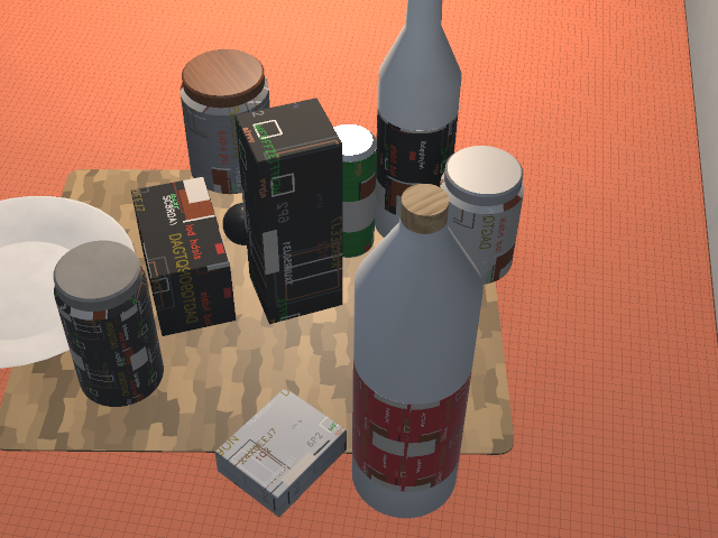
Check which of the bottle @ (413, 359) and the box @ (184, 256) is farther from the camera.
box
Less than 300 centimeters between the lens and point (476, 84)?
yes
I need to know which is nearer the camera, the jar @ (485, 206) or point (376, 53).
jar @ (485, 206)
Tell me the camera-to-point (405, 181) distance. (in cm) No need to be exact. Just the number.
102
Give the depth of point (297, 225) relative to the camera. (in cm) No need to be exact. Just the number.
92
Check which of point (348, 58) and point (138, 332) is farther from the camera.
point (348, 58)
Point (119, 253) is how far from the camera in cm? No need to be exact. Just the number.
87
